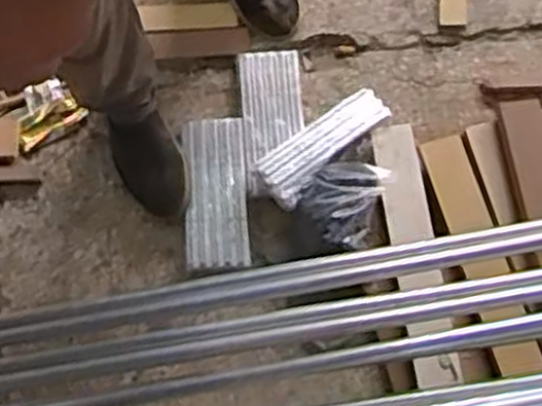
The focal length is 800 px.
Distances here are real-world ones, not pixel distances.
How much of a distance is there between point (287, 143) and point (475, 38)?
1.190 feet

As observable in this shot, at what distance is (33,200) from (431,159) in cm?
60.6

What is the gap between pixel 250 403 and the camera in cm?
113.1

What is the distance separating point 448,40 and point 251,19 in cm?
31.8

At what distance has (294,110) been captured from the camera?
3.968ft

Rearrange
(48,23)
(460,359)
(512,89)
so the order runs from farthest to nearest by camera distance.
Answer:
1. (512,89)
2. (460,359)
3. (48,23)

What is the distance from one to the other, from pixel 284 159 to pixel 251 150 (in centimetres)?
5.6

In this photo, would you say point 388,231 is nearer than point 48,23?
No

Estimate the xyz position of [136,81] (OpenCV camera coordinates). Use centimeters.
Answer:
(-18.8, -16.9, 110.0)

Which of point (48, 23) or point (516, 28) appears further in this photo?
point (516, 28)

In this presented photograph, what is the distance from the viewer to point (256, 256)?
1196 millimetres

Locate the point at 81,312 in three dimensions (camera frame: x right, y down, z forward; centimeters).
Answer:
(-20.6, 12.0, 85.7)

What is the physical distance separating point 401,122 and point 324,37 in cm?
19.1

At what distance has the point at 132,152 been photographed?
1.153 meters

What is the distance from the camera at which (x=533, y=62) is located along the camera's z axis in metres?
1.284

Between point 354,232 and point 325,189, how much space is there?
2.90 inches

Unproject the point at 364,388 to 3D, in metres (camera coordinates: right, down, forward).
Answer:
(0.132, 0.263, 1.147)

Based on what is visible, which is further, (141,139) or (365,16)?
(365,16)

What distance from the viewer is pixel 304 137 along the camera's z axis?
46.19 inches

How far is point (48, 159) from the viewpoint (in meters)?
1.211

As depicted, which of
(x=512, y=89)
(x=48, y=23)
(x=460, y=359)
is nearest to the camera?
(x=48, y=23)

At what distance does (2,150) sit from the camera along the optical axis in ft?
3.983

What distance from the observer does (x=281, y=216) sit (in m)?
1.213
